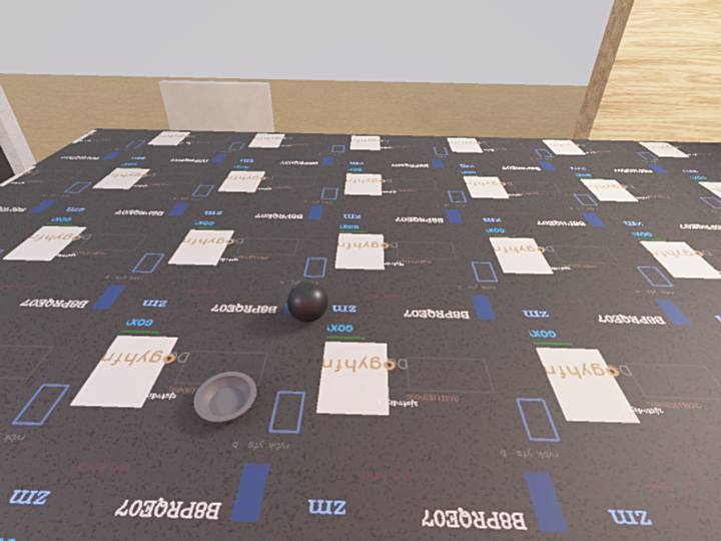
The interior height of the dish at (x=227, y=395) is 0.9 cm.
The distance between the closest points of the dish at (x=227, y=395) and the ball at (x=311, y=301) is 8.0 cm.
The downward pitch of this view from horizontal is 36 degrees.
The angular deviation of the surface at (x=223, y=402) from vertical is 90 degrees.
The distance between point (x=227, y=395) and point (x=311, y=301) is 11.7 cm.
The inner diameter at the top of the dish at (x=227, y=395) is 4.2 cm.
